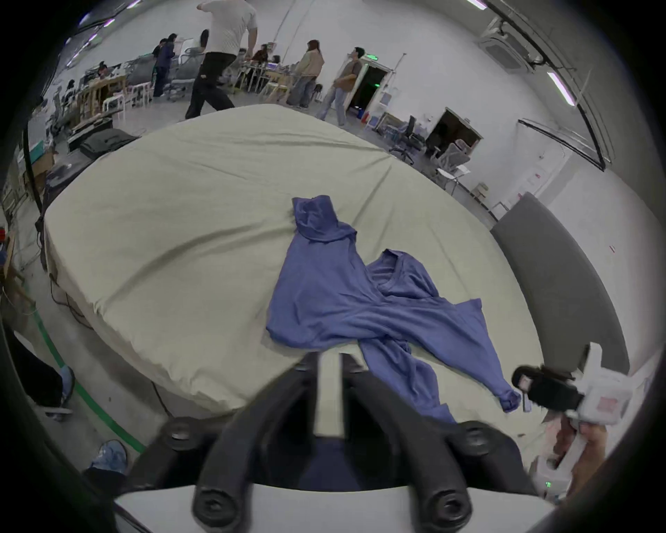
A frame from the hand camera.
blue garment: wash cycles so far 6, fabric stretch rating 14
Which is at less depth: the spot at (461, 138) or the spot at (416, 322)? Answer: The spot at (416, 322) is nearer the lens.
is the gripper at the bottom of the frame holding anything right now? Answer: No, its jaws are open with nothing gripped between them, though some blue fabric is very close by.
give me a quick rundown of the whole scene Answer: A crumpled blue long-sleeved garment lies on a big bed with a pale fitted sheet, with a dark two-jaw gripper in the foreground. A hand on the right holds a white and black handheld device. Behind the bed, people are standing, walking and sitting around desks and chairs in a bright white room.
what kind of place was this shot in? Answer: A large indoor workspace with white walls, desks and several people in the background.
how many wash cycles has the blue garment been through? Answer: 6 wash cycles
